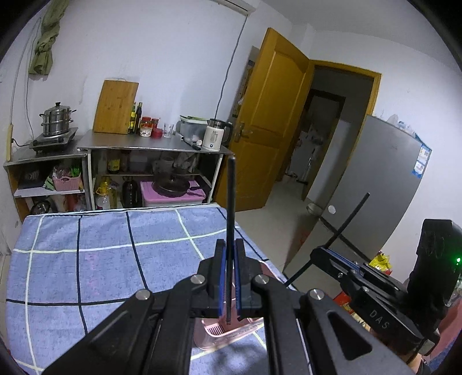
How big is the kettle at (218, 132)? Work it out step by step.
True size ≈ 23.3 cm
Edge pixels: (214, 150), (221, 120)
Size in the image = √((221 − 214)² + (150 − 120)²) = 31 px
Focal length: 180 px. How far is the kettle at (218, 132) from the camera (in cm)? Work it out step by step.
Depth = focal length × true size / size in the image = 180 × 23.3 / 31 = 135.3 cm
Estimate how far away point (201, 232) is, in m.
0.538
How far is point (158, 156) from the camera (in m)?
1.439
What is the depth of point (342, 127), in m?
2.258
